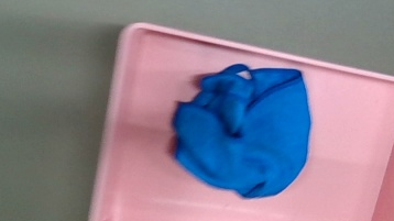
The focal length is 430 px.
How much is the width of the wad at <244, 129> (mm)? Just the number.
147
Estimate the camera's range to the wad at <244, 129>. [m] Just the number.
0.417
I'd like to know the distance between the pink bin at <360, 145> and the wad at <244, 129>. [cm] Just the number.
15.5
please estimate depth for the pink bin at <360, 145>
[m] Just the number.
0.488
